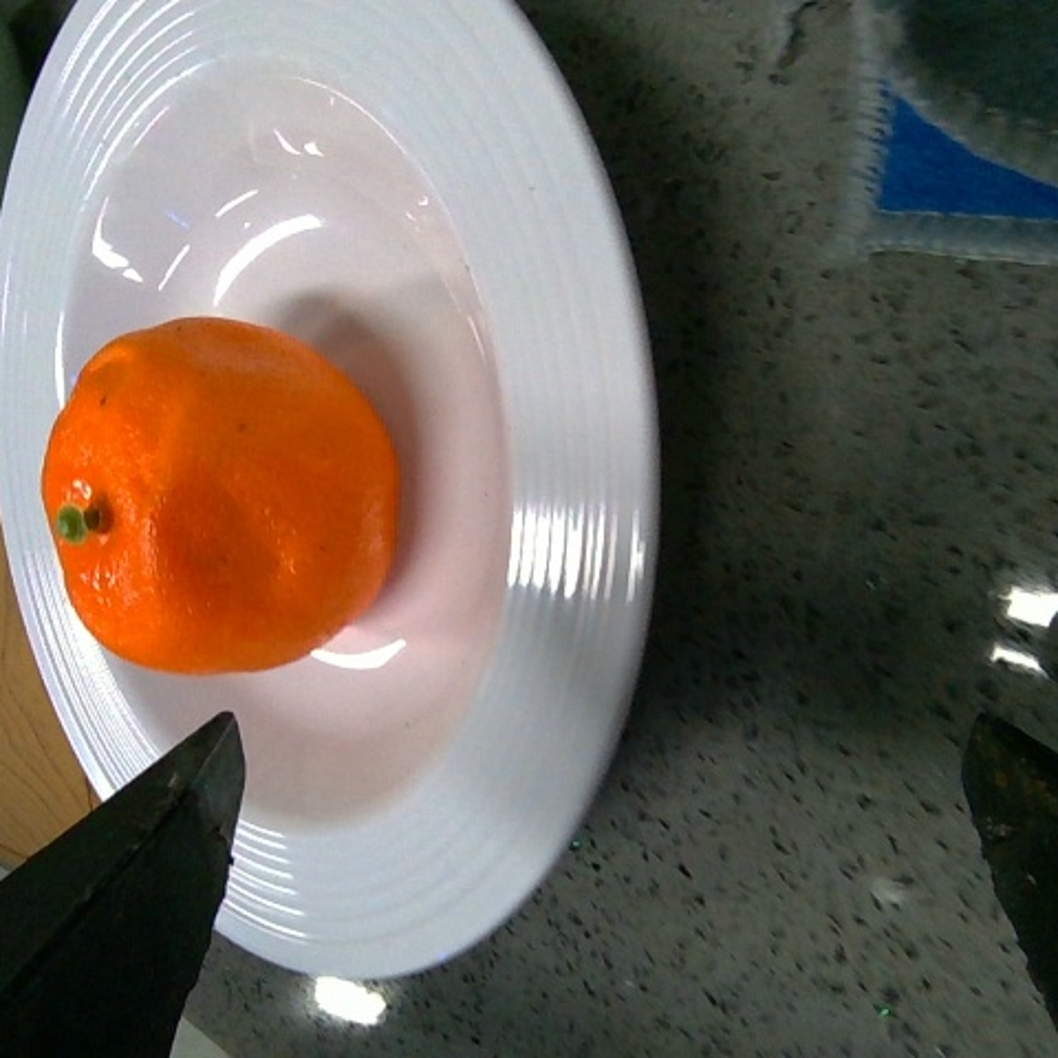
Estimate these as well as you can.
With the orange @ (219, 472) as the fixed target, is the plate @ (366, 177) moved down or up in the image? Down
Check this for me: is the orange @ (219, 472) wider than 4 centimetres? Yes
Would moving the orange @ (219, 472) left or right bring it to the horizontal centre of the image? Right
